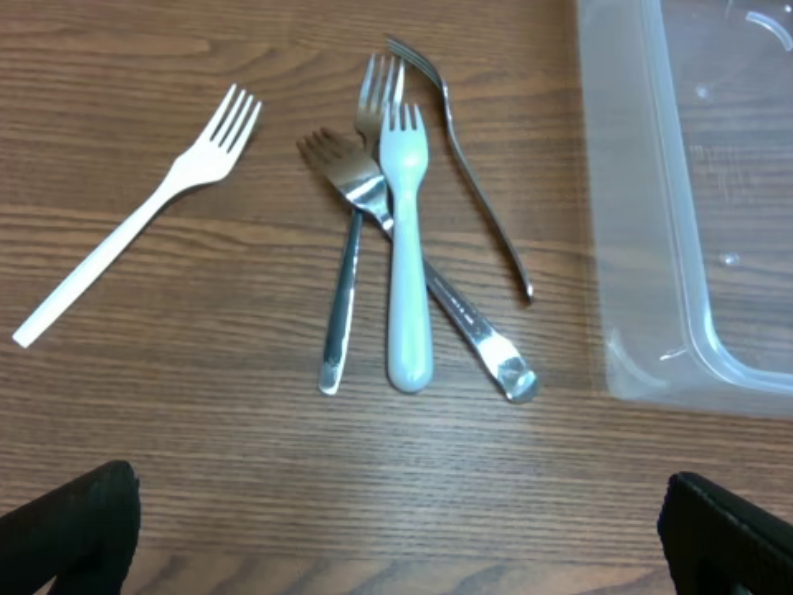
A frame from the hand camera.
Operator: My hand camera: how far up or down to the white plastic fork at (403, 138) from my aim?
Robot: Offset is 23 millimetres up.
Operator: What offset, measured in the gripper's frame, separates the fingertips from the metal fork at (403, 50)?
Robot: 1 millimetre right, 64 millimetres up and 296 millimetres forward from the fingertips.
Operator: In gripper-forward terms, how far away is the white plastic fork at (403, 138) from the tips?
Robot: I'd say 223 millimetres.
